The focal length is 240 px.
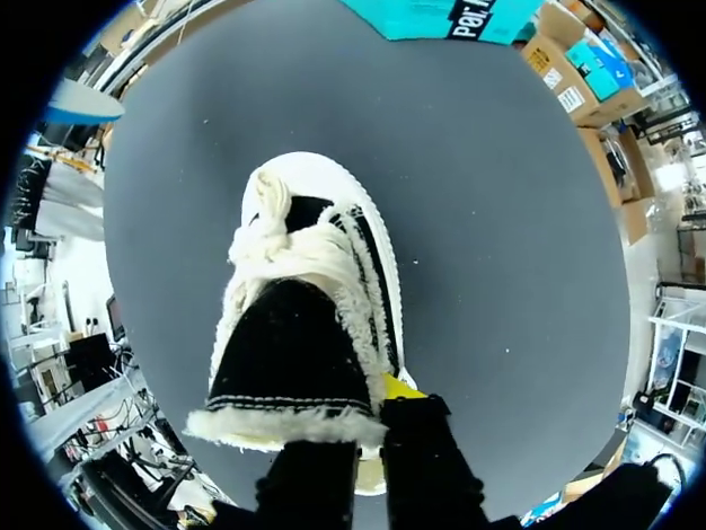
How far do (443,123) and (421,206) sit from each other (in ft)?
0.31

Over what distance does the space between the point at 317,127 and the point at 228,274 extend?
0.498 feet

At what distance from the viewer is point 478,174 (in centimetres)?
18.3

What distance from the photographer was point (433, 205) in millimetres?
183

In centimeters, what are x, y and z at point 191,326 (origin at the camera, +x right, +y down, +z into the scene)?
(-16.1, 5.7, 18.8)

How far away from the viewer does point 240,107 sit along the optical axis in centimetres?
19.2

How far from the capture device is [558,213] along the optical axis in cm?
17.9

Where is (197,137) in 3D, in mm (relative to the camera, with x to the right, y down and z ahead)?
(-174, -145, 194)

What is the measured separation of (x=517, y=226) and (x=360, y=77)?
0.22 metres

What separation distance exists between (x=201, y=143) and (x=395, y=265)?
239 mm

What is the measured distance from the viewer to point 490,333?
0.584 ft

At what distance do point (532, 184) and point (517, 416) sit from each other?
252 millimetres

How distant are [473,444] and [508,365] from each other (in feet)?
0.32

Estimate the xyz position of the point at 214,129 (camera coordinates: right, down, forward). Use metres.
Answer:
(-0.151, -0.149, 0.193)

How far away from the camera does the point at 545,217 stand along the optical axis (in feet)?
0.59

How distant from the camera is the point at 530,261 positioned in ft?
0.59

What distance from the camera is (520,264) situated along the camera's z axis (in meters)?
0.18

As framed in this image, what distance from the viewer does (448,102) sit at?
186mm
